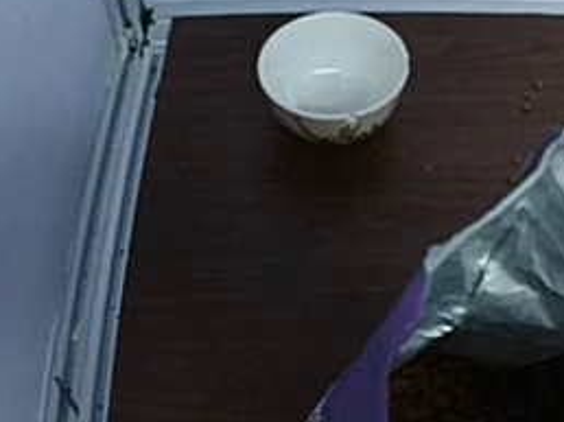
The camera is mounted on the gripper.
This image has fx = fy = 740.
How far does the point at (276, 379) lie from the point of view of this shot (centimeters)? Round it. 49 centimeters.
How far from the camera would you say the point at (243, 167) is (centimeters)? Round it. 59 centimeters.
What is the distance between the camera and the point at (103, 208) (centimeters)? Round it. 61 centimeters.
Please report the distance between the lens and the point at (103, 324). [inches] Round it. 21 inches.
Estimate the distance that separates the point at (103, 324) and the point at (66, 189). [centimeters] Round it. 13 centimeters.
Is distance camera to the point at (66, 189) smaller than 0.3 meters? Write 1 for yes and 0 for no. 0
